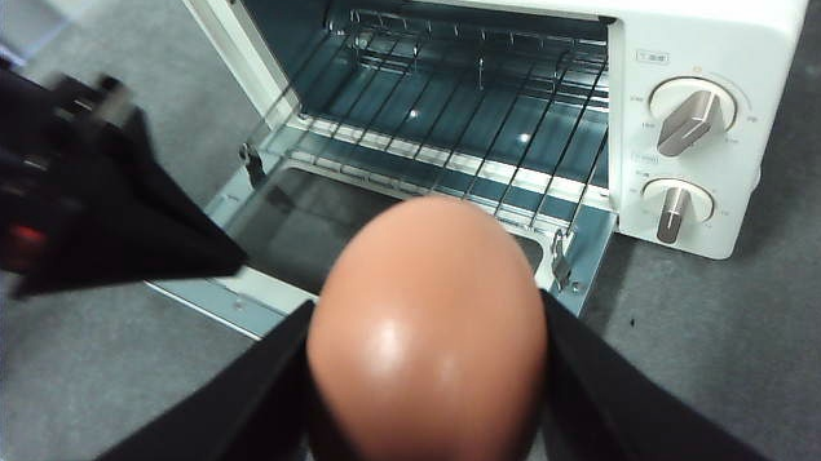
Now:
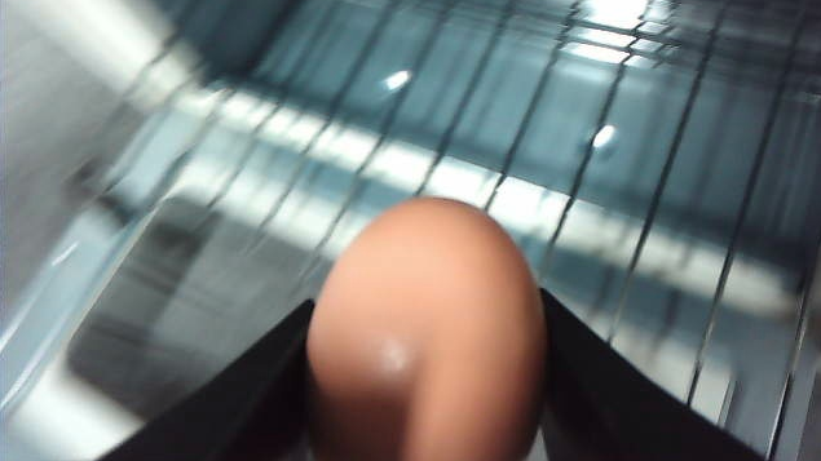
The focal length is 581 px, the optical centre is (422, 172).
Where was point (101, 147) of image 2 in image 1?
[240, 144]
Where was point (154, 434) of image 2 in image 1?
on the gripper
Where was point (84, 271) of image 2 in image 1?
[231, 208]
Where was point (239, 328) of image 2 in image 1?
[324, 233]
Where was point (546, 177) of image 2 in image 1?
[498, 146]
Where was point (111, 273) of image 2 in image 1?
[248, 208]
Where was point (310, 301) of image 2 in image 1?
on the gripper
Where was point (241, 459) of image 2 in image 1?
on the gripper
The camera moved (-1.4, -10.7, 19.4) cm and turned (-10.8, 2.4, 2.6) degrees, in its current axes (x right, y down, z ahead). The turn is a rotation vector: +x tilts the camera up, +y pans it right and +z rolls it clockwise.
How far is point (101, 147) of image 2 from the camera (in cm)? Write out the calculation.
In image 1: (240, 144)
Lens distortion: small
Without the rotation = (240, 144) rotated by (10.8, -2.4, -2.6) degrees = (204, 40)
Shift in y = 40 - 147 = -107 px
Pixels from centre = 40 - 172 = -132 px
Depth = (focal length × move down - pixels from centre × move ahead) / shift = (581 × (-10.7) - (-132) × 19.4) / (-107) = (-6216.7 - (-2560.8)) / (-107) = -3655.9 / (-107) = 34.2 cm
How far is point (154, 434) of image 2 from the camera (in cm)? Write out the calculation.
In image 1: it moves with the camera, so can't triangulate
Depth ≈ 7.3 cm
